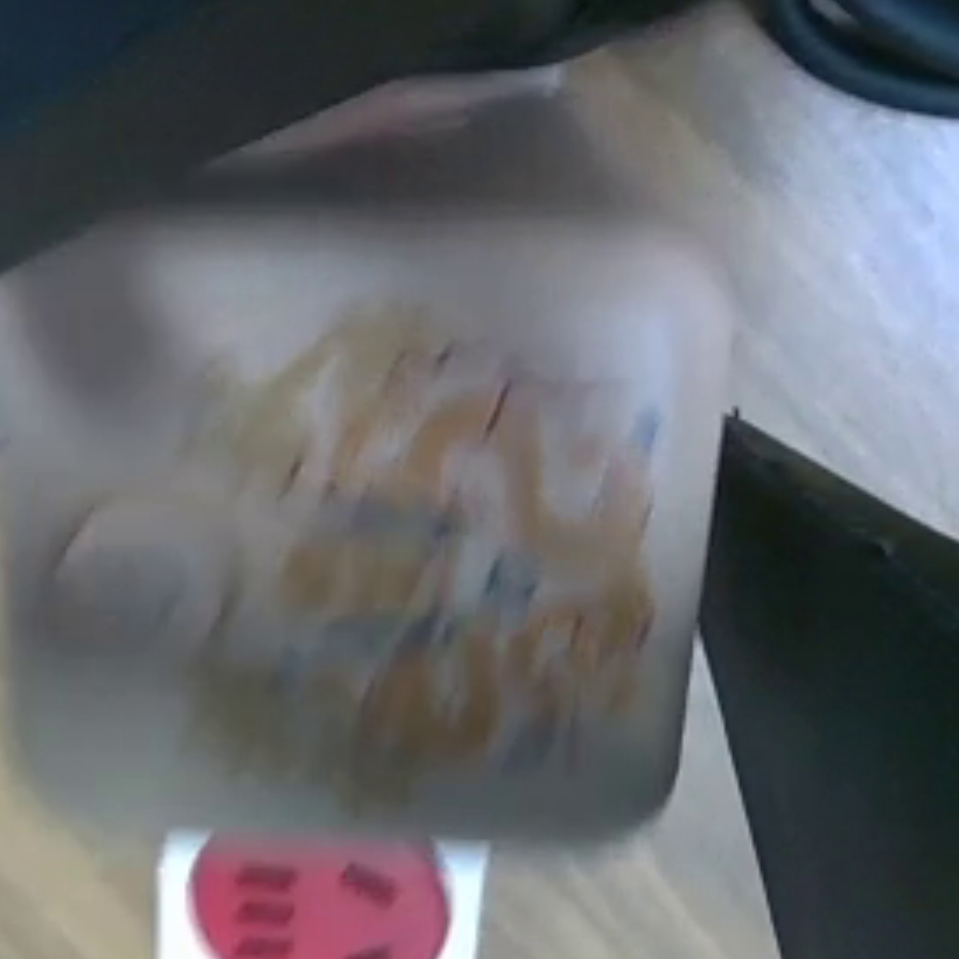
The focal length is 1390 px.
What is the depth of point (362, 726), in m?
0.103
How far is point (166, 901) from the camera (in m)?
0.193
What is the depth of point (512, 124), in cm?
12.0
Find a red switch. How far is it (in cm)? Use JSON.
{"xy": [330, 929], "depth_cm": 18.9}
